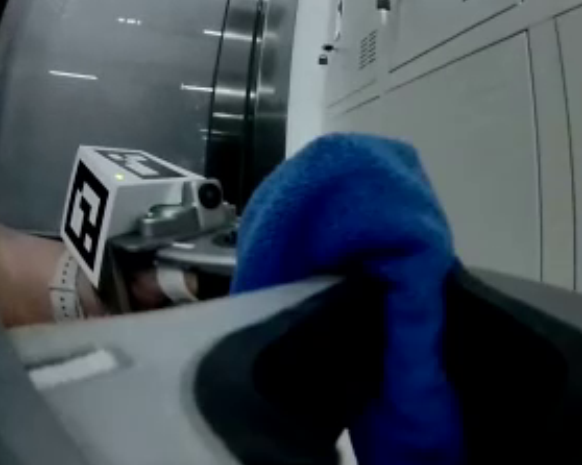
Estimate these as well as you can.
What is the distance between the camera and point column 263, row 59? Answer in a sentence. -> Point column 263, row 59 has a depth from the camera of 74.2 cm.
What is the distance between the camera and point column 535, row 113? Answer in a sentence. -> Point column 535, row 113 has a depth from the camera of 19.5 cm.
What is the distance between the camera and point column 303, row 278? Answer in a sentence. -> Point column 303, row 278 has a depth from the camera of 10.1 cm.
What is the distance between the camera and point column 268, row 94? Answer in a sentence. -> Point column 268, row 94 has a depth from the camera of 75.8 cm.
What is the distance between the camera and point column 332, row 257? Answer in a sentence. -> Point column 332, row 257 has a depth from the camera of 9.7 cm.
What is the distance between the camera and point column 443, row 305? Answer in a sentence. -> Point column 443, row 305 has a depth from the camera of 9.5 cm.
